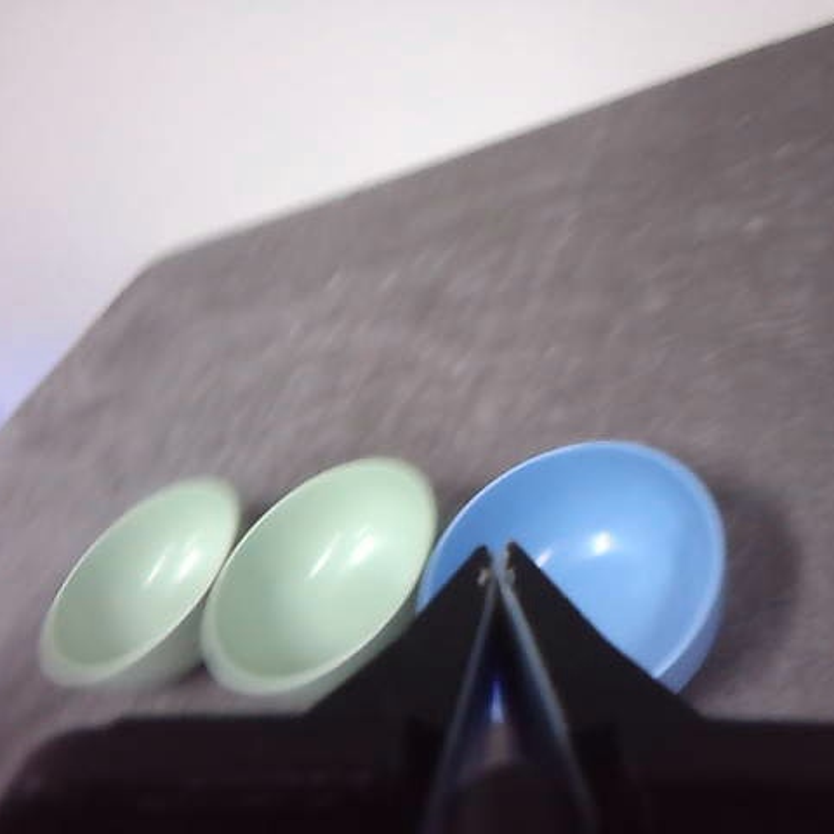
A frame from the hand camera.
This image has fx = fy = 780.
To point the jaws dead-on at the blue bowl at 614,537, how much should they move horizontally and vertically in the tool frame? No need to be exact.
right by 6 cm; down by 12 cm
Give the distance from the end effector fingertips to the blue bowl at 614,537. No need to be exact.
25 cm
